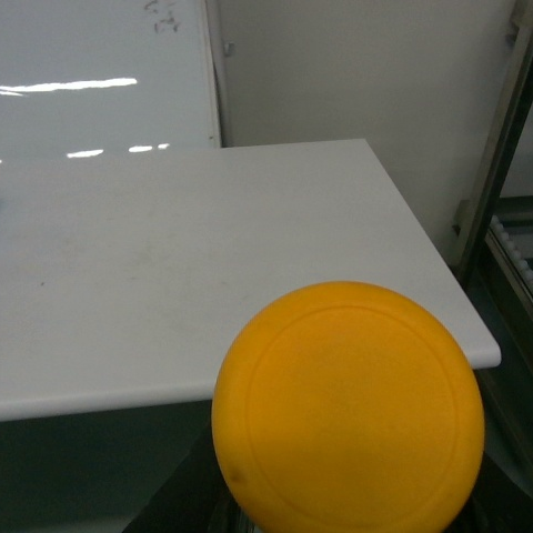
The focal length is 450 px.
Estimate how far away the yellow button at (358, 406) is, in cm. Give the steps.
True size ~ 4.1 cm
Edge pixels: (212, 406), (482, 406)
Apparent size = 482 - 212 = 270 px
Distance from the camera = focal length * true size / apparent size = 450 * 4.1 / 270 = 6.8 cm
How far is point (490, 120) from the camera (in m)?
1.177
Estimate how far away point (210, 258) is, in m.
0.534
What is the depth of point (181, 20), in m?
0.728
